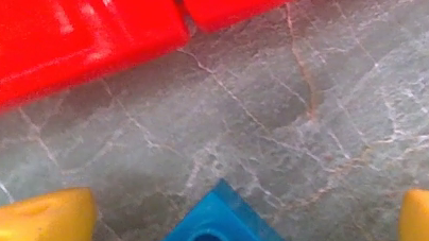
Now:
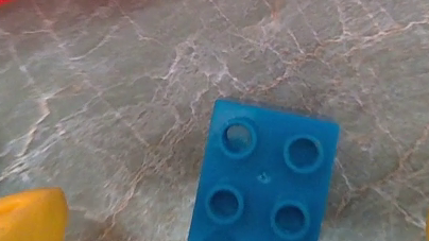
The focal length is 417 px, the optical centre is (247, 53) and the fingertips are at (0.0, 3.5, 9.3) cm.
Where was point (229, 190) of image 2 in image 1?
out of view
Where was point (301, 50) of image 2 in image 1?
[345, 154]
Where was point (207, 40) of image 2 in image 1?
[232, 146]
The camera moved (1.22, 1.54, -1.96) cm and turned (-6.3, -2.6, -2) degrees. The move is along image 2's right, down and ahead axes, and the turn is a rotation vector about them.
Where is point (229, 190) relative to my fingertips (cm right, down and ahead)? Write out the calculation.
In image 1: out of view, so can't triangulate
Depth by eye ≈ 10.0 cm
Right of the camera = (x − centre x) × depth / focal length = (229 − 247) × 10.0 / 417 = -0.4 cm
Down from the camera = (y − centre y) × depth / focal length = (190 − 53) × 10.0 / 417 = 3.3 cm
Offset = (right, down, depth) − fingertips = (-0.4, 3.3, 10.0) − (0.0, 3.5, 9.3) = (-0.4, -0.2, 0.7) cm
If I closed now, would that point be between the fingertips? maybe
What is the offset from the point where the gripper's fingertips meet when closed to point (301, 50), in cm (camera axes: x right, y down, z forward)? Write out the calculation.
In image 1: (345, 154)
Lens distortion: small
Corrected for the turn = (345, 154) rotated by (6.3, 2.6, 2) degrees = (360, 111)
Parallax in y = 111 − 50 = 61 px
Pixels from centre = 111 − 53 = 58 px
Depth = (focal length × move down − pixels from centre × move ahead) / parallax = (417 × 1.54 − 58 × (-1.96)) / 61 = (642.18 − (-113.68)) / 61 = 755.86 / 61 = 12.4 cm
Right of the camera = (x − centre x) × depth / focal length = (301 − 247) × 12.4 / 417 = 1.6 cm
Down from the camera = (y − centre y) × depth / focal length = (50 − 53) × 12.4 / 417 = -0.1 cm
Offset = (right, down, depth) − fingertips = (1.6, -0.1, 12.4) − (0.0, 3.5, 9.3) = (1.6, -3.6, 3.1) cm
If I closed now, would that point be between the fingertips? no
